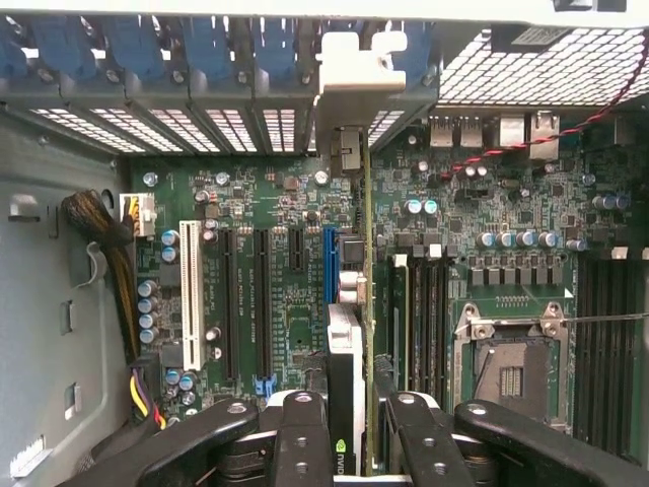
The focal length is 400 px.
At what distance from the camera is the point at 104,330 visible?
0.212 m

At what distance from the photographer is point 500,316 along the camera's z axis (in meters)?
0.253

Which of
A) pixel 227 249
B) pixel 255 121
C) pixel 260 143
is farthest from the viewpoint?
pixel 227 249

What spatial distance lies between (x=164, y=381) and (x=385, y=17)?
0.738 feet

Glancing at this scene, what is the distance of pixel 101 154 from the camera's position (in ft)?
0.686

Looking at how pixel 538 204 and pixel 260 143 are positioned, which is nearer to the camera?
pixel 260 143

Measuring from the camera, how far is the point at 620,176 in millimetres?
255

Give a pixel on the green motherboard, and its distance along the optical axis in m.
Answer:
(285,275), 0.242 m

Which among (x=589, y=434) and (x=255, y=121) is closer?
(x=255, y=121)

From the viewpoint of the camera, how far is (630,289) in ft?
0.846

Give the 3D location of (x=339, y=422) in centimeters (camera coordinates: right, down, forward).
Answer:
(0.5, 5.4, 12.4)

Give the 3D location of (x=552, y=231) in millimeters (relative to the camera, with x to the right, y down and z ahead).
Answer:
(146, -11, 253)

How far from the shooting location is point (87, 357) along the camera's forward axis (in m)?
0.195

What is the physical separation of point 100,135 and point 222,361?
0.140 meters

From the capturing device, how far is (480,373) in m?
0.252

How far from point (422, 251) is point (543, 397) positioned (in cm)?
13.1

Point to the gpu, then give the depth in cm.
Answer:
[345, 350], 12.9 cm

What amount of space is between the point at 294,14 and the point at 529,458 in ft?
0.366

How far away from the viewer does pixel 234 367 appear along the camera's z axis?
239mm
